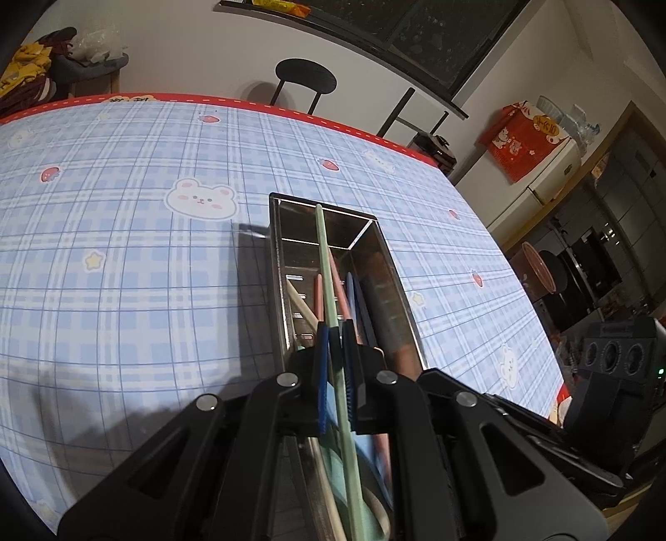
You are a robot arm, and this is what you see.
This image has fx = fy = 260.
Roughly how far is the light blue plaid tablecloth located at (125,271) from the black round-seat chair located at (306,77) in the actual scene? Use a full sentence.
Going straight from the light blue plaid tablecloth located at (125,271) to the black round-seat chair located at (306,77) covers 0.969 m.

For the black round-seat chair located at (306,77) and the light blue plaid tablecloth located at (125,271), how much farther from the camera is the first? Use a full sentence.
The depth gap between the light blue plaid tablecloth located at (125,271) and the farther black round-seat chair located at (306,77) is 0.645 m.

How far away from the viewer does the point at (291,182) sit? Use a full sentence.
The image puts the point at (291,182) at a depth of 0.271 m.

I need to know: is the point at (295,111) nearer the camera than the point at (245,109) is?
no

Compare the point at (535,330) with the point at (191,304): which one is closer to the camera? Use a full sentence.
Weighing the point at (535,330) against the point at (191,304) for camera distance, the nearer is the point at (191,304).

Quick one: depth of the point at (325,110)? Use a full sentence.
The camera sees the point at (325,110) at a depth of 1.123 m.

